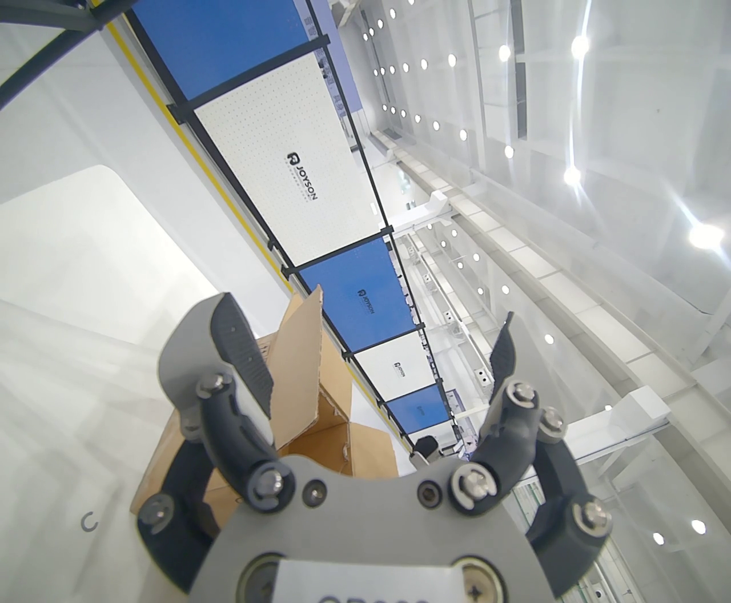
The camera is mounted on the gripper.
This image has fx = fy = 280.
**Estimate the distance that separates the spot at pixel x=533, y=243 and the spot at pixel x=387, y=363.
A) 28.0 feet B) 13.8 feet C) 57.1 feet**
B)

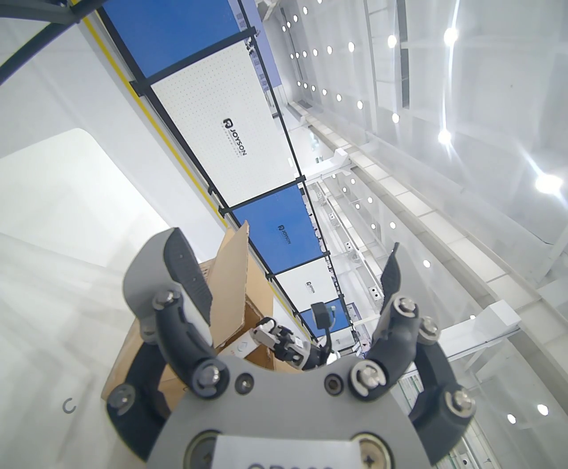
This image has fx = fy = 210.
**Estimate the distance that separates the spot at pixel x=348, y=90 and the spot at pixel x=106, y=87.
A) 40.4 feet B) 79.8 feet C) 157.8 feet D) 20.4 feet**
D)

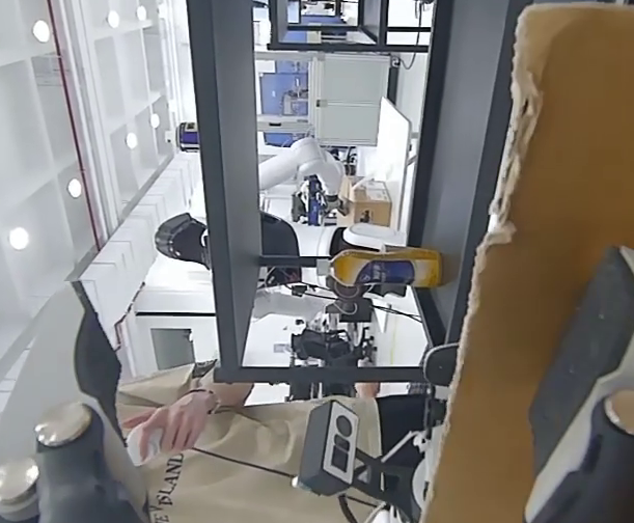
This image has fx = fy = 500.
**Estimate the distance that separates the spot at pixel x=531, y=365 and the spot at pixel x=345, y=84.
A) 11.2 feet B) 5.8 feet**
A)

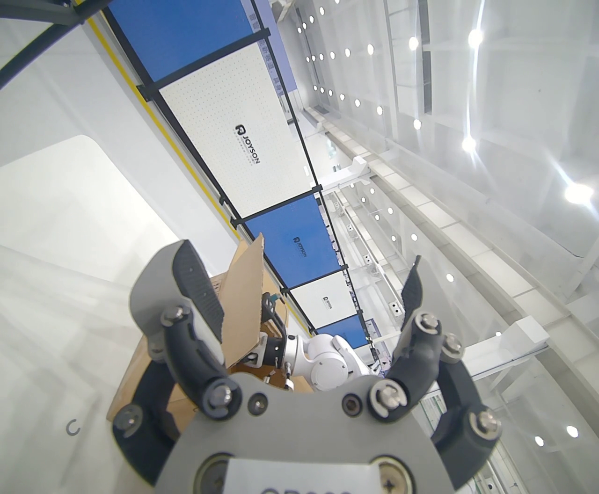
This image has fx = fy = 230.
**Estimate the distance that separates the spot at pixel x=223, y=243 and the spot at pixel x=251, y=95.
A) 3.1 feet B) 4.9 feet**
B)

